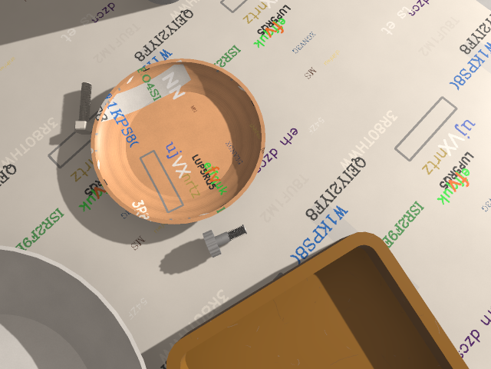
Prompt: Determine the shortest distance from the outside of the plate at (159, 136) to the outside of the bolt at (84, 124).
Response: ~0.01 m

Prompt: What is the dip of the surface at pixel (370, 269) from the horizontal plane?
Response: ~1°

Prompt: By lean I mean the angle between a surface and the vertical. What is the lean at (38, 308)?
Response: ~56°

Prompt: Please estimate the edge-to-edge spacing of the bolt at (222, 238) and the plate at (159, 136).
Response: ~0.01 m

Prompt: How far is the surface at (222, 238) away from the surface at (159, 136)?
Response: ~0.10 m

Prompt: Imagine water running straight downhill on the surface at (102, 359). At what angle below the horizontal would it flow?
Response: ~34°

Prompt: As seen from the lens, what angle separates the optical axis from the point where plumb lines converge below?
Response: ~13°

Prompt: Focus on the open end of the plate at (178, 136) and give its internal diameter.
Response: ~0.13 m

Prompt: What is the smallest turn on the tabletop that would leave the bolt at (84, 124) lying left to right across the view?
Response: ~89°

